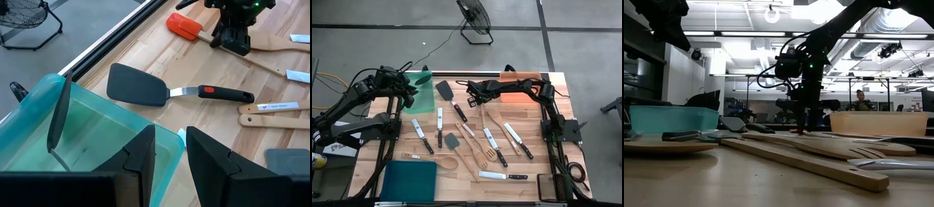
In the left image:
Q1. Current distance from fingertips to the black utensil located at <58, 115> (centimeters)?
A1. 19.9 centimeters

